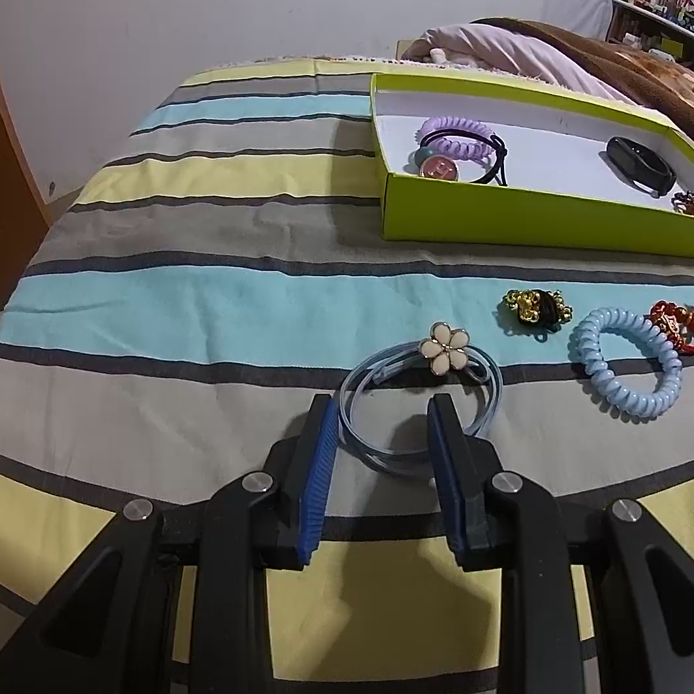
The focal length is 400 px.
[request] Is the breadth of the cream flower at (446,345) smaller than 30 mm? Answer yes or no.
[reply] Yes.
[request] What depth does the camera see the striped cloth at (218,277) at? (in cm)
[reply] About 16.0 cm.
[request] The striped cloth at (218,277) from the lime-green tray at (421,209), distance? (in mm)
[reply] 91 mm or so.
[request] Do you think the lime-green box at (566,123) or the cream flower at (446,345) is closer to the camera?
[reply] The cream flower, I think.
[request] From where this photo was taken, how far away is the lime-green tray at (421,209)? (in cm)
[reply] Close to 16.8 cm.
